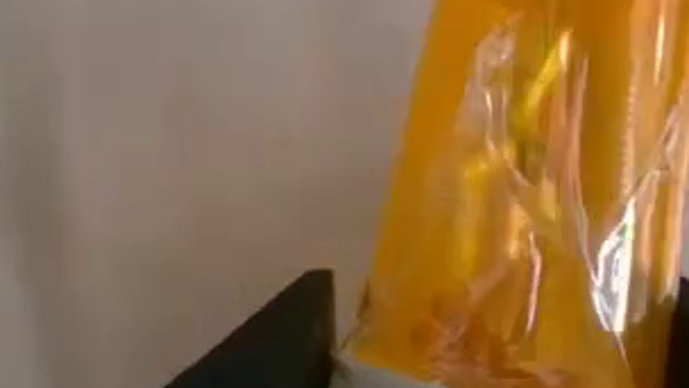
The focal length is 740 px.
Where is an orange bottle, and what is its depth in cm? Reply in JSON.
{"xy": [504, 357], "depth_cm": 7.9}
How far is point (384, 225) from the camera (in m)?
0.094
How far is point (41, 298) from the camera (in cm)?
13.0
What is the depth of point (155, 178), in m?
0.133
